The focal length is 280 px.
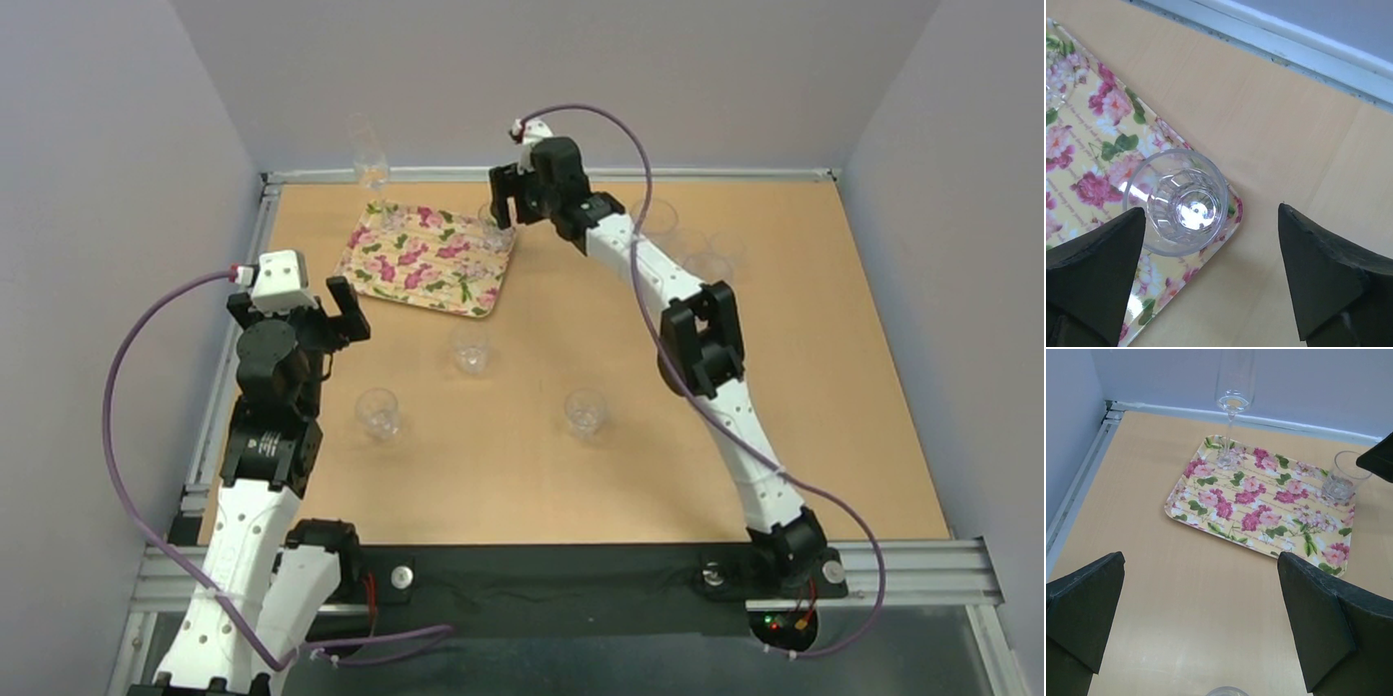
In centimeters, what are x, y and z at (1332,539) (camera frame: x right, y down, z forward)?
(18.3, 2.9, 46.2)

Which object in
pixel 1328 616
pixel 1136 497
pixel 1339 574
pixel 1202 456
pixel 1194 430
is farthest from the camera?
pixel 1194 430

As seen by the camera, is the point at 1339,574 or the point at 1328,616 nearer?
the point at 1328,616

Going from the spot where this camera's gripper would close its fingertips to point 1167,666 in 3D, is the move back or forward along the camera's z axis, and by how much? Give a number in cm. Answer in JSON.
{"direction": "forward", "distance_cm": 19.1}

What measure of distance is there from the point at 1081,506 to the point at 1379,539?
0.494m

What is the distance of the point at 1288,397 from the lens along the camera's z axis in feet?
1.918

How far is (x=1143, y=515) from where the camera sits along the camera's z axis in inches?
17.92

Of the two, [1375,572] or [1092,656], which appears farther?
[1375,572]

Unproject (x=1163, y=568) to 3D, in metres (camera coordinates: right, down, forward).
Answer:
(-0.082, 0.067, 0.409)

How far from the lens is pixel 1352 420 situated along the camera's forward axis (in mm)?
612

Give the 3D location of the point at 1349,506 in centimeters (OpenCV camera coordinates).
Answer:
(22.7, -2.7, 49.8)

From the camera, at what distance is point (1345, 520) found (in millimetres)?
484

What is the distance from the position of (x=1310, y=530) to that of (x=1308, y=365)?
0.312 meters

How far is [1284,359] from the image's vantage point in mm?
525

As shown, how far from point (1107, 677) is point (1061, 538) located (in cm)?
22.5

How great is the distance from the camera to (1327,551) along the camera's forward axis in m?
0.449

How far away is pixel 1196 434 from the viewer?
0.573 metres

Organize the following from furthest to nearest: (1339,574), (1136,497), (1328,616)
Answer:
(1136,497)
(1339,574)
(1328,616)

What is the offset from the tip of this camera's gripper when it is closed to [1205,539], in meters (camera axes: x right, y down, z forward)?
(-0.011, 0.009, 0.292)

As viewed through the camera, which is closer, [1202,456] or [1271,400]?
[1202,456]

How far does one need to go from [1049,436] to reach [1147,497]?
0.185 meters

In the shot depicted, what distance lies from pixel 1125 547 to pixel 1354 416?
0.534 m

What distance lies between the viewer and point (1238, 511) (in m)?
0.473

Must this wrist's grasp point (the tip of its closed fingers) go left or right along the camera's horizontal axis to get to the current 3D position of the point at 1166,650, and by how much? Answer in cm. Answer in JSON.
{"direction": "left", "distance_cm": 5.7}

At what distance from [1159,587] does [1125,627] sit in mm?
67

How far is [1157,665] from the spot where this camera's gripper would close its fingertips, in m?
0.255

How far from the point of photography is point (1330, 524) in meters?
0.478
